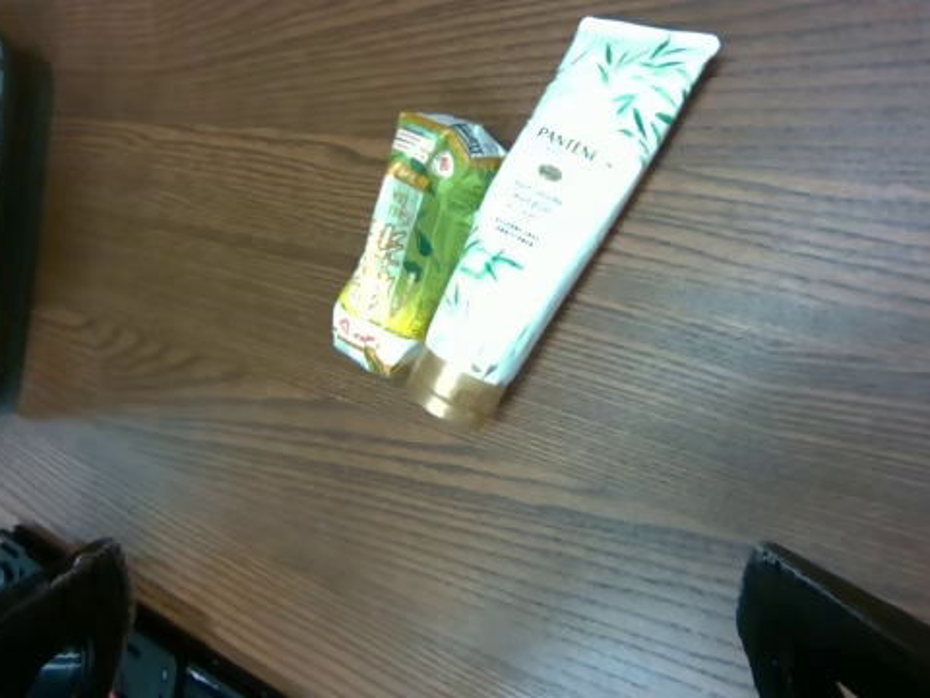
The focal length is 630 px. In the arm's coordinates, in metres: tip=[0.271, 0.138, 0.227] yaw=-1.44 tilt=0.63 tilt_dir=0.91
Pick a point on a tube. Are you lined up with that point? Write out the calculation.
Tube: at (586, 146)
Going straight down, the gripper lands at: (657, 418)
Gap right in the image: about -0.028 m
Gap up in the image: about 0.130 m
Image right, in the arm's axes = (cos(yaw), sin(yaw)) = (cos(-1.44), sin(-1.44)) = (0.130, -0.991)
Image up, in the arm's axes = (-sin(yaw), cos(yaw)) = (0.991, 0.130)
Move = gap right * image right + gap up * image up = -0.028 * (0.130, -0.991) + 0.130 * (0.991, 0.130) = (0.125, 0.045) m
Target = tip + move = (0.271, 0.138) + (0.125, 0.045) = (0.396, 0.183) m
Length of the move = sqrt(0.125^2 + 0.045^2) = 0.133 m
Lined up (within 0.02 m)? 0.133 >= 0.02, so no
